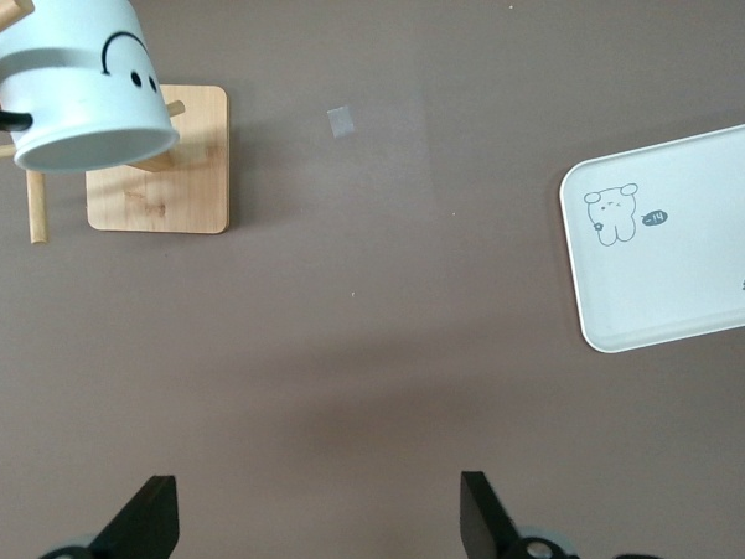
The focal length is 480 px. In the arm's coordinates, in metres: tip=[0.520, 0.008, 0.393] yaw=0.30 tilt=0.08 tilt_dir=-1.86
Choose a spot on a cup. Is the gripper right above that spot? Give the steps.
Cup: at (73, 77)
Going straight down, the gripper lands at: (358, 304)
Offset right in the picture ~ -0.134 m
Offset up in the picture ~ 0.166 m
Picture right, in the arm's axes = (cos(yaw), sin(yaw)) = (cos(0.30), sin(0.30)) = (0.955, 0.296)
Picture up, in the arm's axes = (-sin(yaw), cos(yaw)) = (-0.296, 0.955)
Move = offset right * picture right + offset up * picture up = -0.134 * (0.955, 0.296) + 0.166 * (-0.296, 0.955) = (-0.177, 0.119) m
Goal = tip + move = (0.520, 0.008) + (-0.177, 0.119) = (0.343, 0.127) m
Distance to move = sqrt((-0.177)**2 + 0.119**2) = 0.213 m
Lined up (within 0.02 m)? 0.213 >= 0.02, so no
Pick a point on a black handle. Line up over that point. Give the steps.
Black handle: at (10, 124)
Going straight down, the gripper lands at: (358, 304)
Offset right in the picture ~ -0.161 m
Offset up in the picture ~ 0.141 m
Picture right, in the arm's axes = (cos(yaw), sin(yaw)) = (cos(0.30), sin(0.30)) = (0.955, 0.296)
Picture up, in the arm's axes = (-sin(yaw), cos(yaw)) = (-0.296, 0.955)
Move = offset right * picture right + offset up * picture up = -0.161 * (0.955, 0.296) + 0.141 * (-0.296, 0.955) = (-0.195, 0.087) m
Goal = tip + move = (0.520, 0.008) + (-0.195, 0.087) = (0.325, 0.095) m
Distance to move = sqrt((-0.195)**2 + 0.087**2) = 0.214 m
Lined up before moving (within 0.02 m)? 0.214 >= 0.02, so no
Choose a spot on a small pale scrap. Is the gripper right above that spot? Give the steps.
Small pale scrap: at (341, 120)
Going straight down, the gripper lands at: (358, 304)
Offset right in the picture ~ -0.016 m
Offset up in the picture ~ 0.203 m
Picture right, in the arm's axes = (cos(yaw), sin(yaw)) = (cos(0.30), sin(0.30)) = (0.955, 0.296)
Picture up, in the arm's axes = (-sin(yaw), cos(yaw)) = (-0.296, 0.955)
Move = offset right * picture right + offset up * picture up = -0.016 * (0.955, 0.296) + 0.203 * (-0.296, 0.955) = (-0.075, 0.189) m
Goal = tip + move = (0.520, 0.008) + (-0.075, 0.189) = (0.445, 0.197) m
Distance to move = sqrt((-0.075)**2 + 0.189**2) = 0.203 m
Lined up (within 0.02 m)? 0.203 >= 0.02, so no
